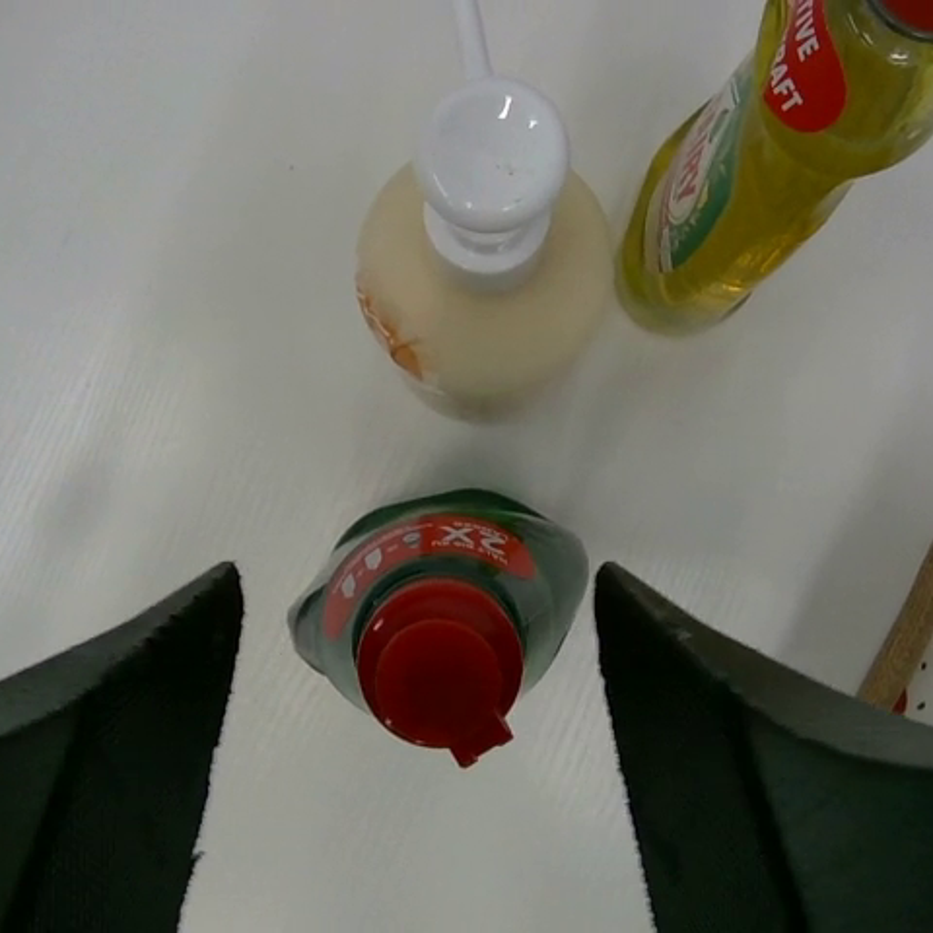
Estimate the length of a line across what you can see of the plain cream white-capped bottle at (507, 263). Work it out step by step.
True size ≈ 7.0 cm
Edges: (393, 178), (594, 328)
Size in the image = √((594 − 393)² + (328 − 178)²) = 251 px
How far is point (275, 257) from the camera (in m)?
0.335
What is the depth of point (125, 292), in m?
0.338
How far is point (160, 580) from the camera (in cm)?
33.5
